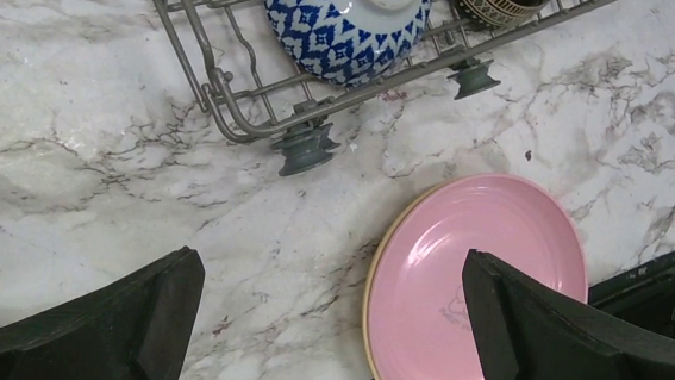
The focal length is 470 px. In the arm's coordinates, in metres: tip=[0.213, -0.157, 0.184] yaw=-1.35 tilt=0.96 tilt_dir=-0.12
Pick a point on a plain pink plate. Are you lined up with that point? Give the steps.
Plain pink plate: at (418, 335)
Spot straight below the gripper: (230, 234)
Gap right in the picture ~ 0.139 m
Gap up in the picture ~ -0.080 m
Picture right, in the arm's axes = (cos(yaw), sin(yaw)) = (cos(-1.35), sin(-1.35)) = (0.219, -0.976)
Picture up, in the arm's axes = (-sin(yaw), cos(yaw)) = (0.976, 0.219)
Move = gap right * picture right + gap up * picture up = 0.139 * (0.219, -0.976) + (-0.080) * (0.976, 0.219) = (-0.048, -0.153) m
Target = tip + move = (0.213, -0.157) + (-0.048, -0.153) = (0.165, -0.310) m
Length of the move = sqrt((-0.048)**2 + (-0.153)**2) = 0.160 m
Lined up (within 0.02 m)? 0.160 >= 0.02, so no
